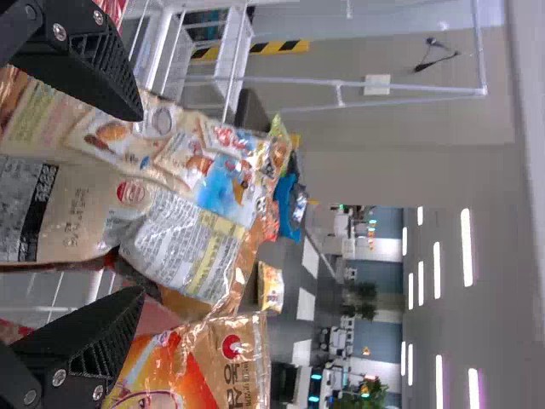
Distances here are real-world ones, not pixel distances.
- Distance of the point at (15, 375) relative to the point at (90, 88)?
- About 9.9 centimetres.
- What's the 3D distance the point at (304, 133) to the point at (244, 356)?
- About 153.3 centimetres.
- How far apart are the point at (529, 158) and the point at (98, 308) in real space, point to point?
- About 28.1 centimetres.
